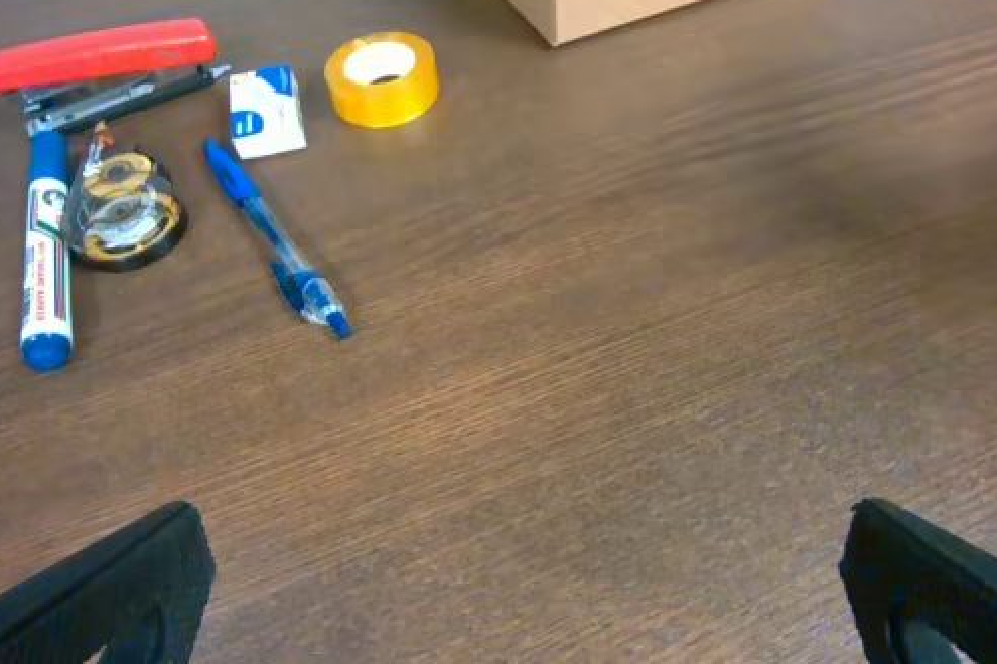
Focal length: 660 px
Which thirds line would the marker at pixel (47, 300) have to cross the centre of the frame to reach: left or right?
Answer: right
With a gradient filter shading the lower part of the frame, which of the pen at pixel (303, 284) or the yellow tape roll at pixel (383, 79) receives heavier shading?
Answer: the pen
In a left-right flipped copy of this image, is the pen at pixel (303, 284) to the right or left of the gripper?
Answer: right
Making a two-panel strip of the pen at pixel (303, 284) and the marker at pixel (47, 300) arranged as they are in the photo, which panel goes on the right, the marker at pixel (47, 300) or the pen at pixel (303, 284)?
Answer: the pen
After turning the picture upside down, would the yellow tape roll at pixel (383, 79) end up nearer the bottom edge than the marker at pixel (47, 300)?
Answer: yes
